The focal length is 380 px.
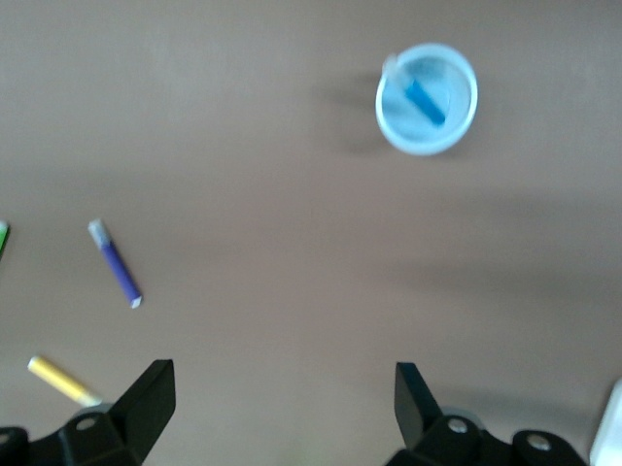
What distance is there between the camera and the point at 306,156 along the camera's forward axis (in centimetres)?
46.4

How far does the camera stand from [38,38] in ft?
1.513

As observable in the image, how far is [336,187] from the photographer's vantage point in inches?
18.53

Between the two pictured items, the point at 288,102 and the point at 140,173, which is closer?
the point at 288,102

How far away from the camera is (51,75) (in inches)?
18.62

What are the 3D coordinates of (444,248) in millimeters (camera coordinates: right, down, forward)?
(166, 17, 476)

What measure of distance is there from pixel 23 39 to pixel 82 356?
46.4 centimetres

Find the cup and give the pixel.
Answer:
[407, 142]

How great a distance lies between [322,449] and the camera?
599 mm

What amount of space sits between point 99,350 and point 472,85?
2.089ft

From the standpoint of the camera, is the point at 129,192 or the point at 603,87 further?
the point at 129,192

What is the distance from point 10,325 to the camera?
0.604m

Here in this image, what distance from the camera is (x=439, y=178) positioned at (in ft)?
1.481

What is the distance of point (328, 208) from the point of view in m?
0.480

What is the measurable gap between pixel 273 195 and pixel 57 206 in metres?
0.314

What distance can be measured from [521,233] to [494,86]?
17.7cm

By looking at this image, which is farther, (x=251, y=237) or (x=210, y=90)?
(x=251, y=237)

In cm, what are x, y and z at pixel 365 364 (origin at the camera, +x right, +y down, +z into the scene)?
(7.6, 18.8, 54.2)

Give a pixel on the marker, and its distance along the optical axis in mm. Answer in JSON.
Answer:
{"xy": [425, 101], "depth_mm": 374}
